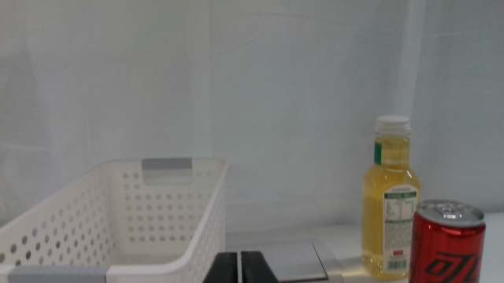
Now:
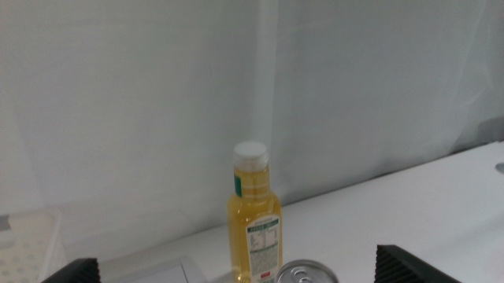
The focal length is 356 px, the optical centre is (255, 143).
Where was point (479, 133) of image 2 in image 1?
out of view
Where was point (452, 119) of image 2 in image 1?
out of view
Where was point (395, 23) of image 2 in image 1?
out of view
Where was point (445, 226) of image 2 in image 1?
out of view
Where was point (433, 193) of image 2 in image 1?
out of view
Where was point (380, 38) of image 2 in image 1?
out of view
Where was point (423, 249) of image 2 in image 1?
out of view
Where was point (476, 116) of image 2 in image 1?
out of view
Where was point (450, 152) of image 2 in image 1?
out of view
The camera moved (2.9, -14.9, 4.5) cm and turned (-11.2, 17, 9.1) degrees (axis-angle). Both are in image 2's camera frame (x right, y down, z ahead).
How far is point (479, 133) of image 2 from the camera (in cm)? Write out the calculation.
Same point in image 1: out of view, so can't triangulate
Estimated depth ≈ 74.4 cm
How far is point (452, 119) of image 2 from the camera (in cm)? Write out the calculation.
Same point in image 1: out of view, so can't triangulate
Estimated depth ≈ 68.8 cm
